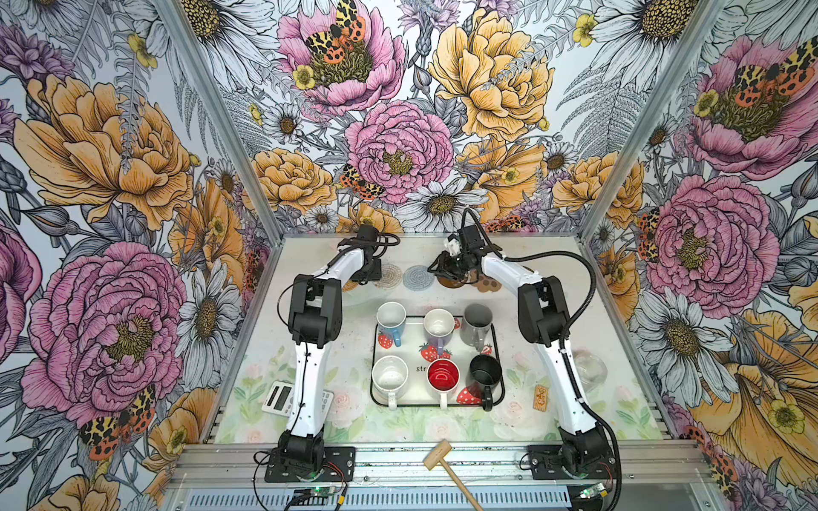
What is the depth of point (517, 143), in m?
1.006
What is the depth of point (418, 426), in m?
0.809
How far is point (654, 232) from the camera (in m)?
0.926
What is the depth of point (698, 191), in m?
0.783
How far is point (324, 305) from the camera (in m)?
0.637
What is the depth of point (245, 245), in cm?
107.6
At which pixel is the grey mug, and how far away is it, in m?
(477, 316), 0.908 m
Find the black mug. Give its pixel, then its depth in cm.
(486, 370), 88.0 cm
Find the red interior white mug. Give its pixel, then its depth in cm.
(443, 375), 87.1 cm
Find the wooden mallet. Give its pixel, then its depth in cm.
(444, 448), 75.9 cm
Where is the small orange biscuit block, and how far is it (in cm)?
(540, 403), 83.1 cm
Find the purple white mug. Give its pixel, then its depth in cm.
(439, 322), 93.1 cm
